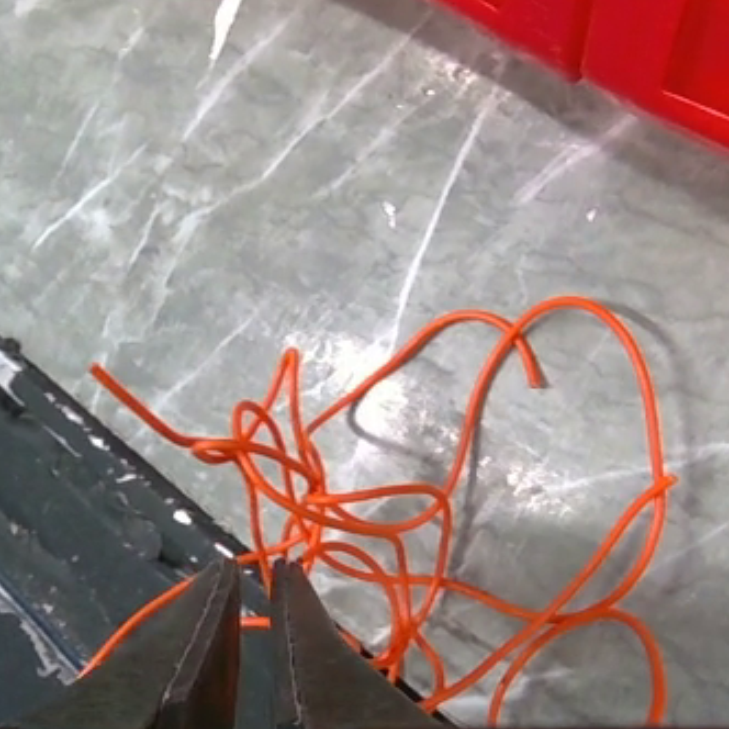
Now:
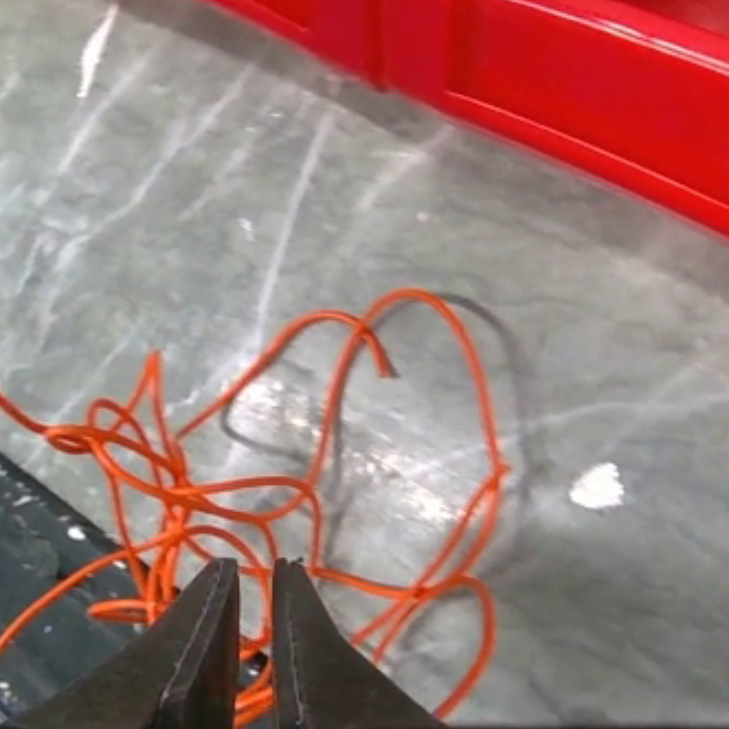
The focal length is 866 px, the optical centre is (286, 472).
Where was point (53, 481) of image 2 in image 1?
[160, 461]
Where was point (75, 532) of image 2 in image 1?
[181, 516]
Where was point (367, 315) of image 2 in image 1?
[521, 319]
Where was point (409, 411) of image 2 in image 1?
[559, 424]
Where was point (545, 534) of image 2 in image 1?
[704, 568]
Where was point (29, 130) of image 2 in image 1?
[153, 91]
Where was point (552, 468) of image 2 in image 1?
[718, 500]
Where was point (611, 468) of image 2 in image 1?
out of view
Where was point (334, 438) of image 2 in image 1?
[473, 445]
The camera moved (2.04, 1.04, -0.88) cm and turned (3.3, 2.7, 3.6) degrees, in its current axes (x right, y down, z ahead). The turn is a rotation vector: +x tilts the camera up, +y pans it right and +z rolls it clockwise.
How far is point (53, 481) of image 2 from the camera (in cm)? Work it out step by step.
In image 1: (160, 461)
Lens distortion: small
Corrected for the turn = (160, 461) rotated by (-3.3, -2.7, -3.6) degrees = (119, 520)
Parallax in x = 119 − 53 = 66 px
Pixels from centre = 119 − 286 = -167 px
Depth = (focal length × move right − pixels from centre × move ahead) / parallax = (866 × 2.04 − (-167) × (-0.88)) / 66 = (1766.64 − 146.96) / 66 = 1619.68 / 66 = 24.5 cm
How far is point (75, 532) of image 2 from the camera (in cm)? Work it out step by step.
In image 1: (181, 516)
Lens distortion: small
Corrected for the turn = (181, 516) rotated by (-3.3, -2.7, -3.6) degrees = (143, 575)
Parallax in x = 143 − 75 = 68 px
Pixels from centre = 143 − 286 = -143 px
Depth = (focal length × move right − pixels from centre × move ahead) / parallax = (866 × 2.04 − (-143) × (-0.88)) / 68 = (1766.64 − 125.84) / 68 = 1640.8 / 68 = 24.1 cm
